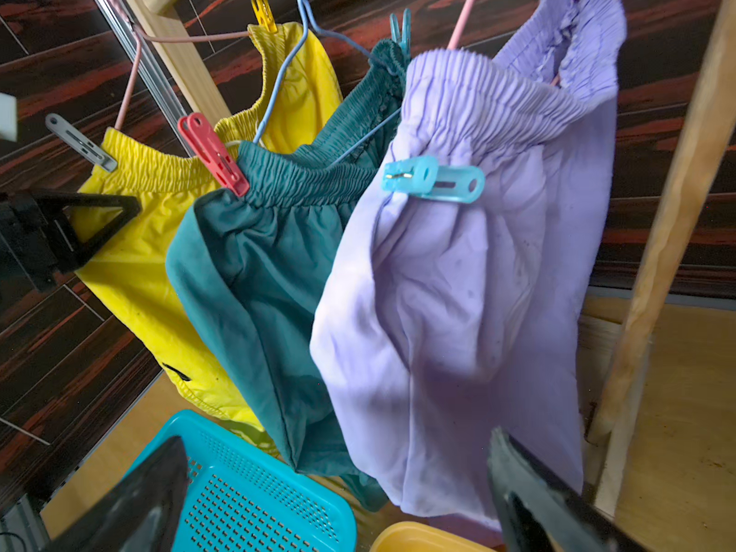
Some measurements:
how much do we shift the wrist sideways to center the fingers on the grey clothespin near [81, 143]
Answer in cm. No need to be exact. 22 centimetres to the left
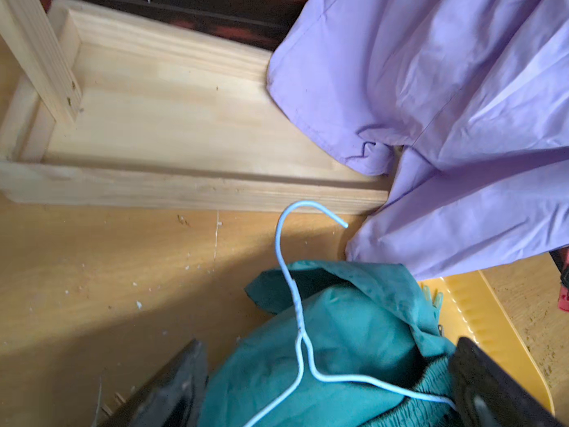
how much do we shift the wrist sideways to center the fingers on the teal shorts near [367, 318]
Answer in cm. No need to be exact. 4 centimetres to the right
